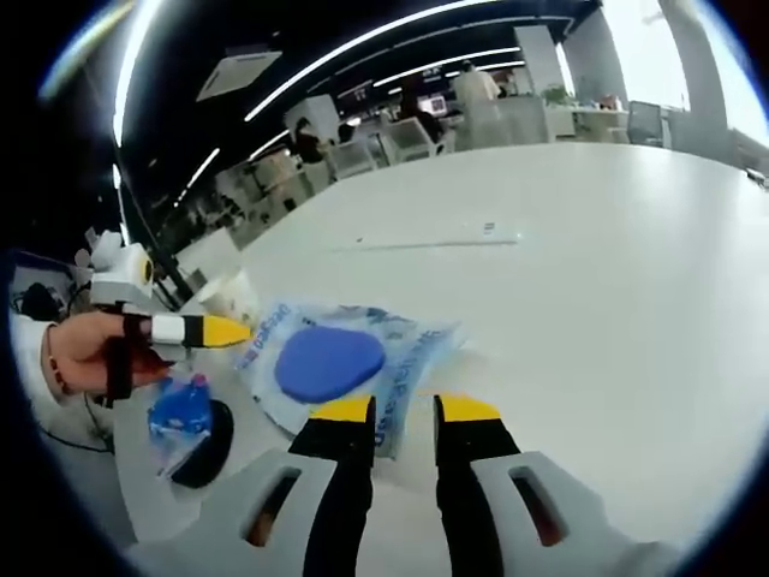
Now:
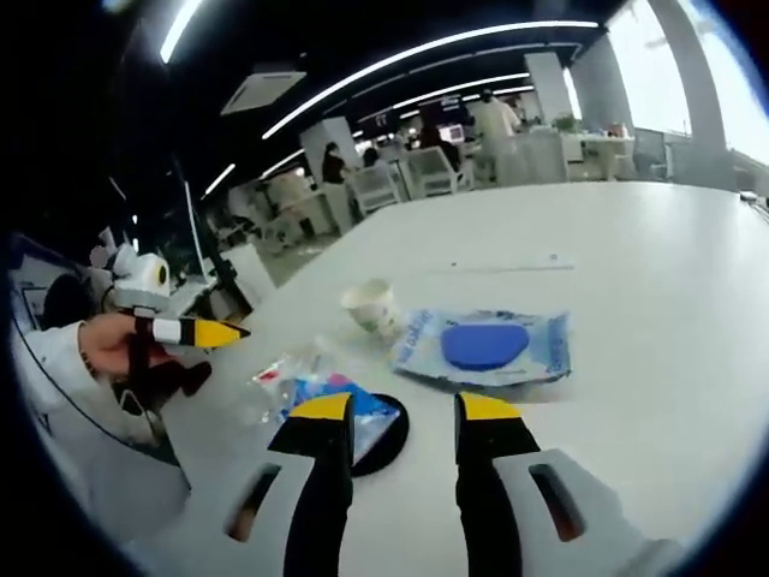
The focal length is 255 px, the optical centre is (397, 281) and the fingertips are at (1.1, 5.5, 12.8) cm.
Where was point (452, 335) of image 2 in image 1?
[297, 341]
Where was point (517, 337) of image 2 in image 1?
[367, 356]
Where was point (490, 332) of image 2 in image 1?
[339, 341]
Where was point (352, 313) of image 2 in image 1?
[204, 305]
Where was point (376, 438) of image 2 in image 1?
[193, 451]
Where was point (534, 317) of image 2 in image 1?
[411, 324]
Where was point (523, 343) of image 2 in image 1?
[372, 367]
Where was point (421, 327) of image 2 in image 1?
[272, 326]
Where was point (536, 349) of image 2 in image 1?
[387, 378]
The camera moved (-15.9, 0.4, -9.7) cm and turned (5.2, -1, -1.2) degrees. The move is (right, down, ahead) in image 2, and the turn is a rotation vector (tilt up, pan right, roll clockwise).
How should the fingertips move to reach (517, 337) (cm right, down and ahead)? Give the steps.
In image 1: (367, 356)
Lens distortion: too large to triangulate
Estimated depth ≈ 26.5 cm
Right of the camera ≈ 13.8 cm
Down from the camera ≈ 6.5 cm
From the fingertips = (right, down, depth) - fingertips = (13.8, 6.5, 26.5) - (1.1, 5.5, 12.8) = (12.7, 1.0, 13.7) cm
Is that point where the fingertips would close? no
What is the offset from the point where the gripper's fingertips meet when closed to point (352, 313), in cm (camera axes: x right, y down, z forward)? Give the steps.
In image 1: (204, 305)
Lens distortion: too large to triangulate
Estimated depth ≈ 32.9 cm
Right of the camera = (x - centre x) * depth / focal length = (352 - 397) * 32.9 / 255 = -5.8 cm
Down from the camera = (y - centre y) * depth / focal length = (313 - 281) * 32.9 / 255 = 4.1 cm
From the fingertips = (right, down, depth) - fingertips = (-5.8, 4.1, 32.9) - (1.1, 5.5, 12.8) = (-6.9, -1.4, 20.1) cm
Is that point where the fingertips would close? no
